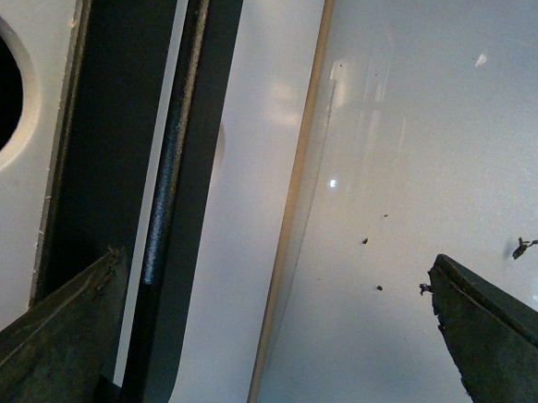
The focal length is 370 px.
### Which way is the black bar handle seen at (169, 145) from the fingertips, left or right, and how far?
Left: 1.0 in.

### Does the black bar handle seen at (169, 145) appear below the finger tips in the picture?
No.

